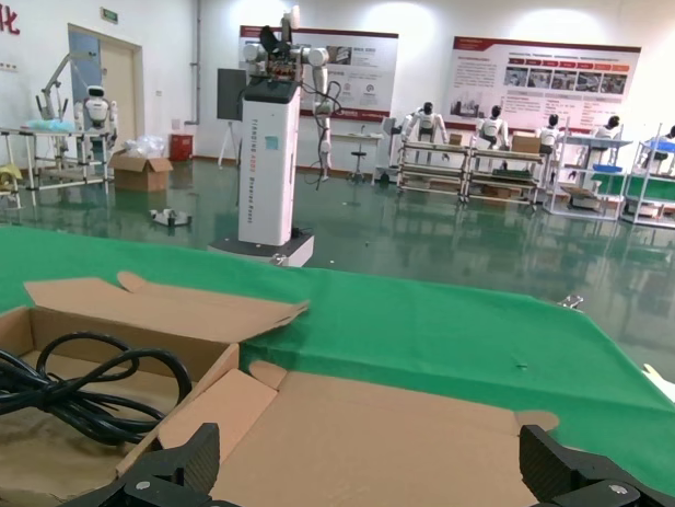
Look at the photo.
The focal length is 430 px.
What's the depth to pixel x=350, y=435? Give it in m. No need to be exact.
0.37 m
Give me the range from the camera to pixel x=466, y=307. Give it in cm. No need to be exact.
69 cm
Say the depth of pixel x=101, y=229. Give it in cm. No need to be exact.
367 cm
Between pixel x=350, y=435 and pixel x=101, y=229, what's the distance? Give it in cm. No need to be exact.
391 cm
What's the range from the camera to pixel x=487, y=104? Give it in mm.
6176 mm
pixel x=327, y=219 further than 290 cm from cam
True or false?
True
